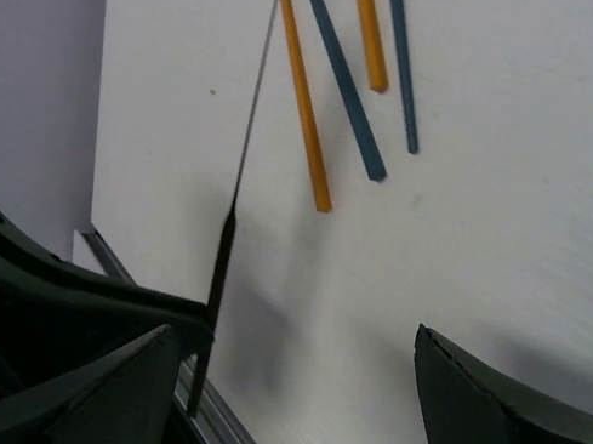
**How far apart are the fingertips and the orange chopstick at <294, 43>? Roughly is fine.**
19 centimetres.

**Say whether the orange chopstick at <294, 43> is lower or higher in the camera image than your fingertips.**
Higher.

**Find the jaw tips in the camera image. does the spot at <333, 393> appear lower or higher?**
Lower.

